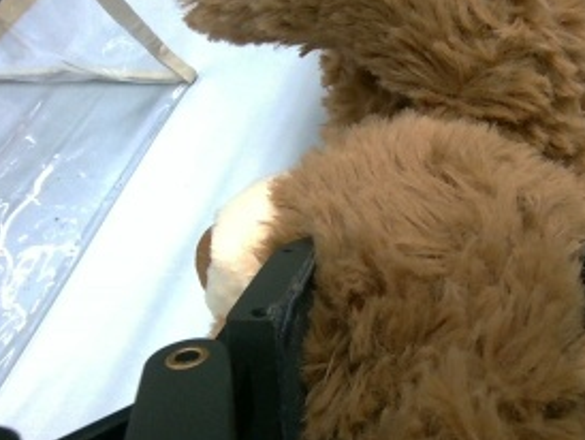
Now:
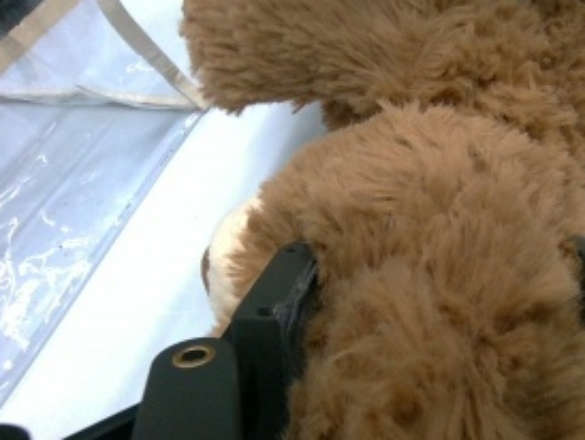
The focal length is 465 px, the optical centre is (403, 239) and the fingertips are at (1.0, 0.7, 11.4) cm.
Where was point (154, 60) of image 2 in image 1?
[137, 32]
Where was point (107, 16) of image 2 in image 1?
out of view
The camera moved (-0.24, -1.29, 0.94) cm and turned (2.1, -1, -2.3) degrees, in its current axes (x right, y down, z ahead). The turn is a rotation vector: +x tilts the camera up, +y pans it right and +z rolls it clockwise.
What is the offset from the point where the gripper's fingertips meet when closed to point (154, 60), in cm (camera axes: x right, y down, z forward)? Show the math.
Match in image 1: (137, 32)
Lens distortion: small
Without the rotation = (137, 32) rotated by (-2.1, 1, 2.3) degrees = (160, 44)
Shift in y = 44 - 60 = -16 px
Pixels from centre = 44 - 239 = -195 px
Depth = (focal length * move down - pixels from centre * move ahead) / shift = (465 * (-1.29) - (-195) * 0.94) / (-16) = (-599.85 - (-183.3)) / (-16) = -416.55 / (-16) = 26.0 cm
Right of the camera = (x - centre x) * depth / focal length = (154 - 403) * 26.0 / 465 = -13.9 cm
Down from the camera = (y - centre y) * depth / focal length = (60 - 239) * 26.0 / 465 = -10.0 cm
From the fingertips = (right, down, depth) - fingertips = (-13.9, -10.0, 26.0) - (1.0, 0.7, 11.4) = (-14.9, -10.7, 14.6) cm
Between the fingers? no
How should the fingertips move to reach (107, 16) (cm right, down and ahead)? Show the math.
Match in image 1: out of view, so can't triangulate
Depth by eye ≈ 22.6 cm
Right of the camera ≈ -14.6 cm
Down from the camera ≈ -11.0 cm
From the fingertips = (right, down, depth) - fingertips = (-14.6, -11.0, 22.6) - (1.0, 0.7, 11.4) = (-15.6, -11.7, 11.2) cm
Between the fingers? no
